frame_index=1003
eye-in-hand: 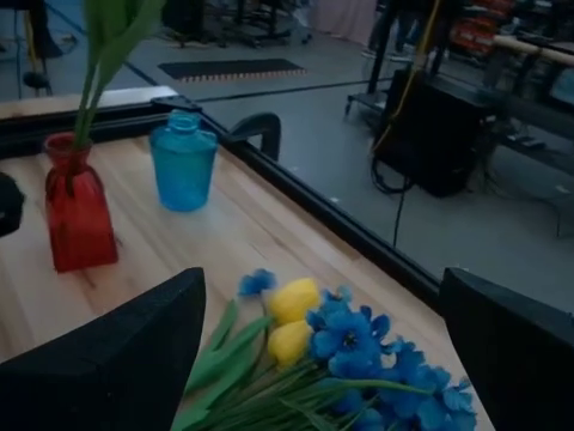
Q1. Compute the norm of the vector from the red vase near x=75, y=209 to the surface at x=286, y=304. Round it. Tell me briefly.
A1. approx 0.19 meters

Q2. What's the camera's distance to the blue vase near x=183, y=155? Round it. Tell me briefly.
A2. 0.39 meters from the camera.

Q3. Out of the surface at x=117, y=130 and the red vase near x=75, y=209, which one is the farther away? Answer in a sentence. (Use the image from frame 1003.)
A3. I think the surface at x=117, y=130.

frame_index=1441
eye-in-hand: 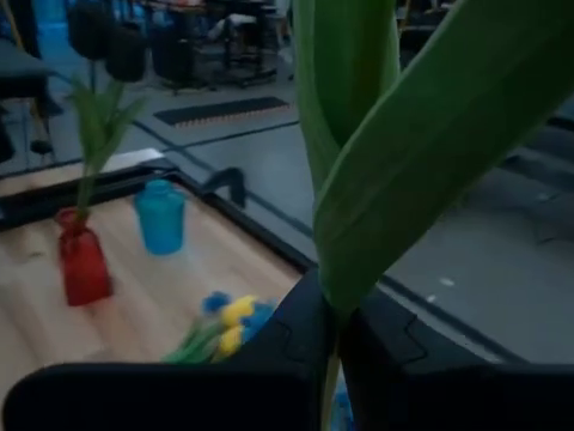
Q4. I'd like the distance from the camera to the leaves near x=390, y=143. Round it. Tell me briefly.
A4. 0.06 meters from the camera.

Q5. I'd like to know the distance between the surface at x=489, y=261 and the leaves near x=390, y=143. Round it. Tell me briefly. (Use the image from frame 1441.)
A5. Somewhere around 2.20 meters.

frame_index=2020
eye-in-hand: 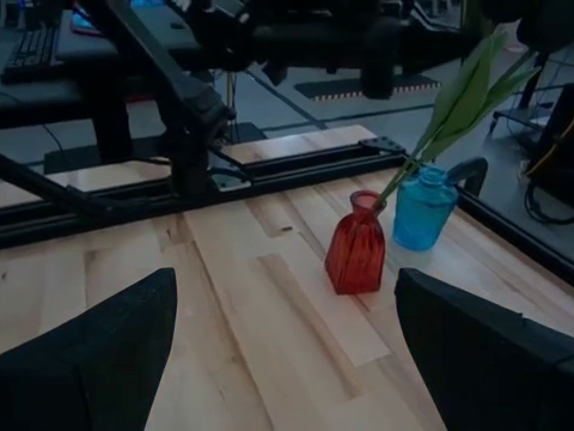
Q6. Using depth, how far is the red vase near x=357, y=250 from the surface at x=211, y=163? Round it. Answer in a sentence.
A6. It's about 0.28 meters.

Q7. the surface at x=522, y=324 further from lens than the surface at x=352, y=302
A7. no

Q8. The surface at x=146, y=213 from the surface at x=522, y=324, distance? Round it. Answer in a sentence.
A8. It's about 0.51 meters.

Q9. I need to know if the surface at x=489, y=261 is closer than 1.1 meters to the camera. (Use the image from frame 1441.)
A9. no

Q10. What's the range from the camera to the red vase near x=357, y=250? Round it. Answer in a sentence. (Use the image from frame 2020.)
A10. The camera is 0.42 meters from the red vase near x=357, y=250.

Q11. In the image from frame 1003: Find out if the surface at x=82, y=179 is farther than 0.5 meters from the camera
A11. no

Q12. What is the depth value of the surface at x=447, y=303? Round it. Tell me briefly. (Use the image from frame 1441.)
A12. Looks like 1.70 meters.

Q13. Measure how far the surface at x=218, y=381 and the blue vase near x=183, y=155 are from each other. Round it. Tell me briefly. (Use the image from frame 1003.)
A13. Roughly 0.22 meters in a straight line.

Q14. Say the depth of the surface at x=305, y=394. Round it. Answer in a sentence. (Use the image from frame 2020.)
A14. I'd estimate 0.34 meters.

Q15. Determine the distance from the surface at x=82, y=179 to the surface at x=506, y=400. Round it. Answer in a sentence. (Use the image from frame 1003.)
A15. It's about 0.32 meters.

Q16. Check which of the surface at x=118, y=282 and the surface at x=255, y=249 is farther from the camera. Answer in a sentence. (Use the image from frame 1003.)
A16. The surface at x=255, y=249 is further away.

